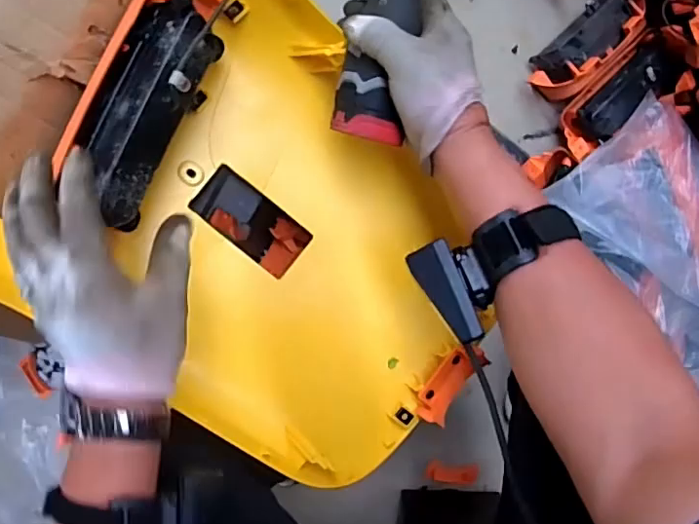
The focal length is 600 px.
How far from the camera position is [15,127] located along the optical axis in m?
0.41

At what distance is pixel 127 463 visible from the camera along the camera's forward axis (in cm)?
32.9

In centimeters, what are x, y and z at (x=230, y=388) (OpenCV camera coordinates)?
(-9.5, 10.3, 47.2)

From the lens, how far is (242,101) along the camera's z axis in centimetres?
49.6

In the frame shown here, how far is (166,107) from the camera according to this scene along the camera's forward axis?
414 millimetres

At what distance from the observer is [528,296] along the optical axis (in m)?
0.35

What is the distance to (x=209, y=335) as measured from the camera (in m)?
0.48

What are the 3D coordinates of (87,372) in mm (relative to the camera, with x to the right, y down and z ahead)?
(-148, 64, 316)

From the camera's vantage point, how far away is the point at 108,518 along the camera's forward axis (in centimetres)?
31.6

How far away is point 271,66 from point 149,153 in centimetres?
13.7

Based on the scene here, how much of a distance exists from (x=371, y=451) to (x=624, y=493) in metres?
0.27

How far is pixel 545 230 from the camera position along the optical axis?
34.4 cm

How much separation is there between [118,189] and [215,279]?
11.9 cm

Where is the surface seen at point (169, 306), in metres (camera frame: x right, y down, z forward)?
(-0.103, 0.026, 0.334)

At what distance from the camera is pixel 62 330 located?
1.019 ft
